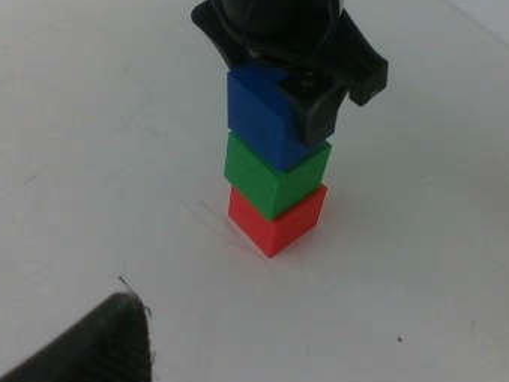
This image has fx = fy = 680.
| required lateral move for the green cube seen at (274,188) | left |
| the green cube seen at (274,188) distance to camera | 17.5 inches |
